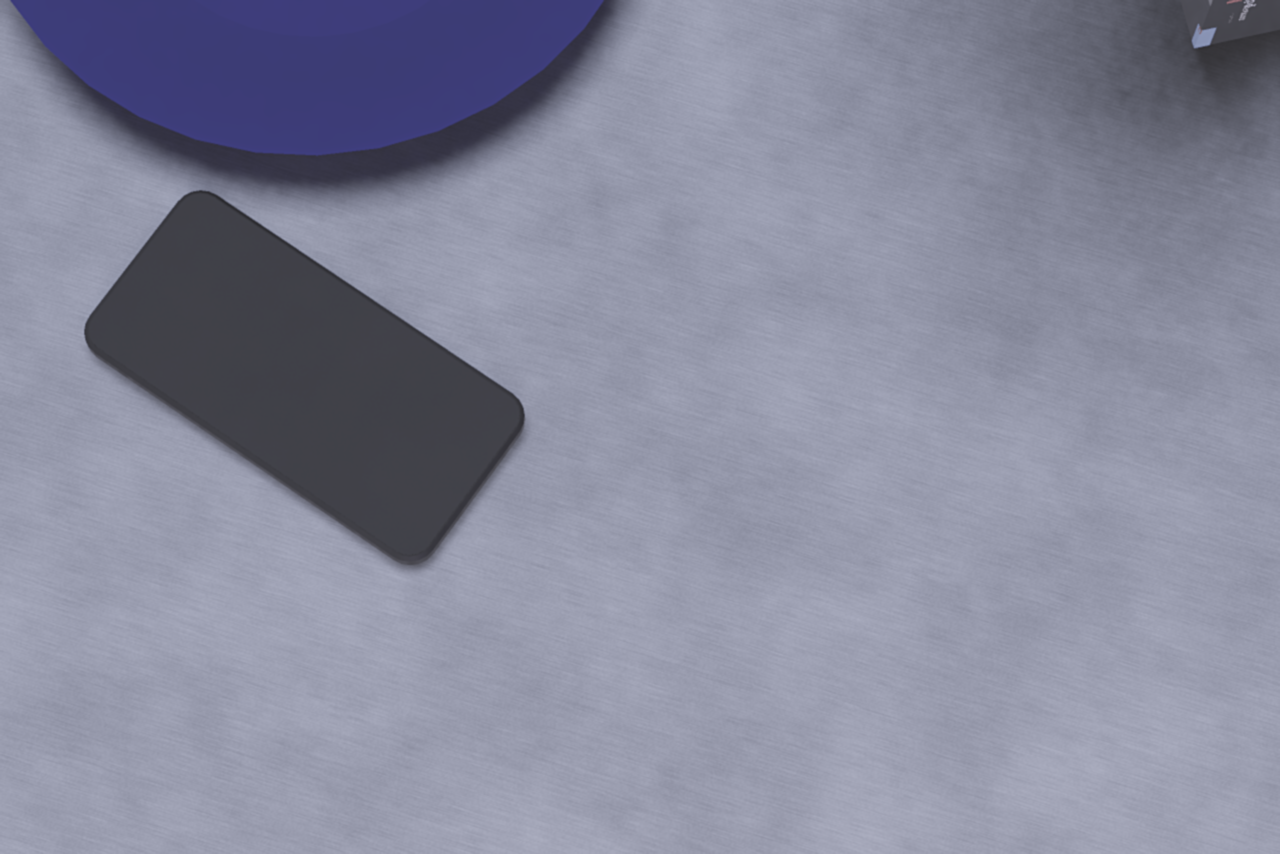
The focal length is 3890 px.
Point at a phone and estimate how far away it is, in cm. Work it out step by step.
Location: (305, 376)
Edge pixels: (133, 258), (477, 493)
Span in the image = √((477 − 133)² + (493 − 258)²) = 417 px
Actual span ≈ 15.4 cm
Distance = focal length × actual span / span in the image = 3890 × 15.4 / 417 = 143.7 cm
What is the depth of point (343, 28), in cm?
144.6
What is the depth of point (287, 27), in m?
1.446
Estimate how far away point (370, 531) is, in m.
1.388
